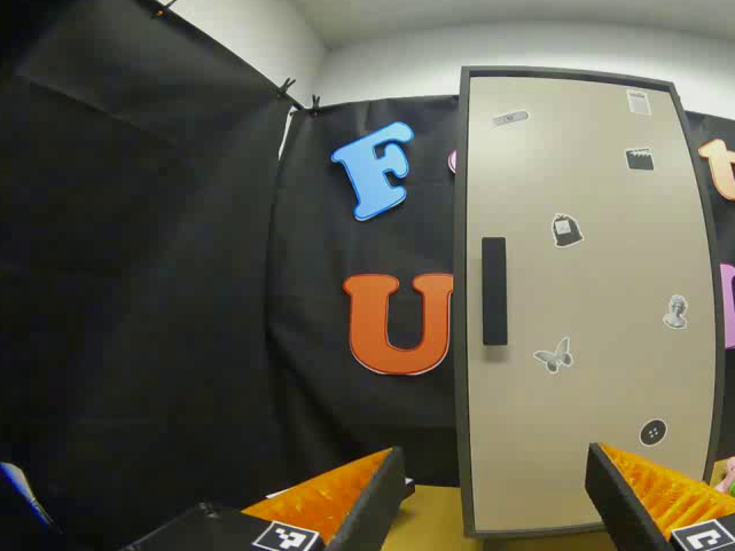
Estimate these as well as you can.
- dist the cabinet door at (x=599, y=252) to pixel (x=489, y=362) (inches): 9.0
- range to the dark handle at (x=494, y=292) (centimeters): 44.4
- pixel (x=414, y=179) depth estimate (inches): 42.5
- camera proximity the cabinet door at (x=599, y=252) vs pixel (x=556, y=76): cabinet door at (x=599, y=252)
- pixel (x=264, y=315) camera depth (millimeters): 1079
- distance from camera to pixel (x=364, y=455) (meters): 0.913
